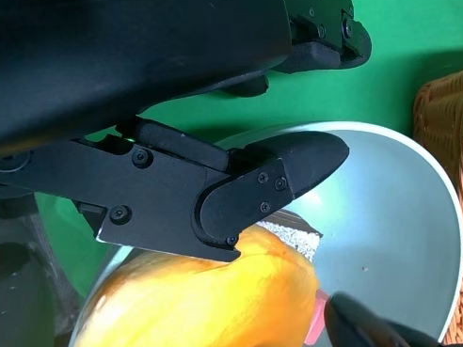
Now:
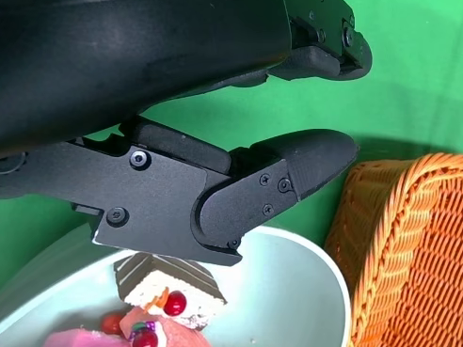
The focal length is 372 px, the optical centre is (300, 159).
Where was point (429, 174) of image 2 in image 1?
out of view
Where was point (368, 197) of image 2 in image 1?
[444, 113]
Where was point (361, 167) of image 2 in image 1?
[427, 88]
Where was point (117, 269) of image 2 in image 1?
hidden
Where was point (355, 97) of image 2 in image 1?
[401, 13]
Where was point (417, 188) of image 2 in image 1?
out of view
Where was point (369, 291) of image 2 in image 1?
out of view
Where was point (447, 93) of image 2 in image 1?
out of view
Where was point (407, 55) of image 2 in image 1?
out of view
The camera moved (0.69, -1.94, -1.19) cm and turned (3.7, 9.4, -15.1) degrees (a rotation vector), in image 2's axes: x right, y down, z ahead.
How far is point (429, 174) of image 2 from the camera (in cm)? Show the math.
Same point in image 1: out of view, so can't triangulate
Depth ≈ 20.5 cm
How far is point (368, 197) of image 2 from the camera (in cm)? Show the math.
Same point in image 1: (444, 113)
Lens distortion: small
Corrected for the turn = (444, 113) rotated by (-3.7, -9.4, 15.1) degrees = (381, 168)
Parallax in y = 168 − 197 = -29 px
Pixels from centre = 168 − 159 = 9 px
Depth = (focal length × move down − pixels from centre × move ahead) ÷ parallax = (372 × (-1.94) − 9 × (-1.19)) ÷ (-29) = (-721.68 − (-10.71)) ÷ (-29) = -710.97 ÷ (-29) = 24.5 cm
